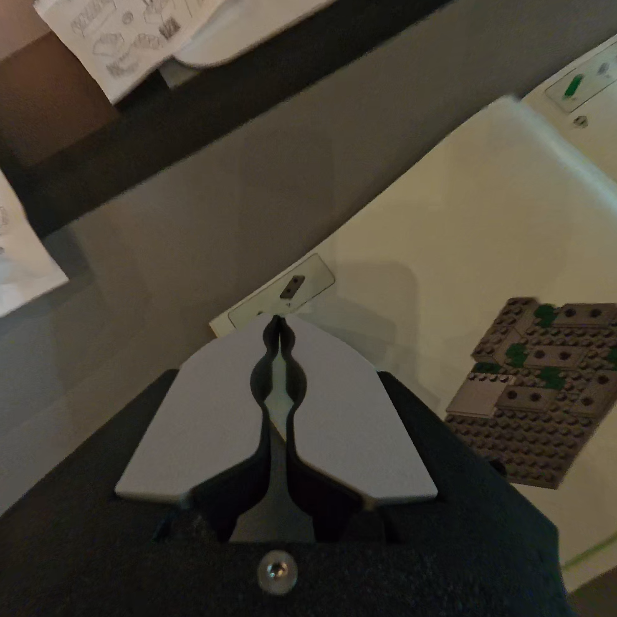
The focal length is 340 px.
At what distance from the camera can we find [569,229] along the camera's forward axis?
15.3cm

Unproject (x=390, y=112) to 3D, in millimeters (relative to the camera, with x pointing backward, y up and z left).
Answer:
(-198, 105, -43)

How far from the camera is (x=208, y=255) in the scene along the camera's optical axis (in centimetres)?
17.8

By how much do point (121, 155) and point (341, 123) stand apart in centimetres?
12.7

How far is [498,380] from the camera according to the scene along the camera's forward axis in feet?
0.488

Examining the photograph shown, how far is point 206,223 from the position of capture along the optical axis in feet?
0.602

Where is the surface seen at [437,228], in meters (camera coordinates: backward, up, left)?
(-0.164, 0.035, -0.058)

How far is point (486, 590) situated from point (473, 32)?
26.0cm

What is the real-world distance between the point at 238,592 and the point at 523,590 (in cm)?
4.3

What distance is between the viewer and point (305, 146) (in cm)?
19.5

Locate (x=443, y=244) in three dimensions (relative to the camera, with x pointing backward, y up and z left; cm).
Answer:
(-16.3, 2.8, -6.0)

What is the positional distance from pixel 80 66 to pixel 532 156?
26.4cm

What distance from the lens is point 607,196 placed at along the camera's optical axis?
0.531 ft

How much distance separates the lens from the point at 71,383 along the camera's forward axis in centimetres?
16.0

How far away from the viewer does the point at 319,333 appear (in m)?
0.112

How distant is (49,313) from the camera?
0.562 ft
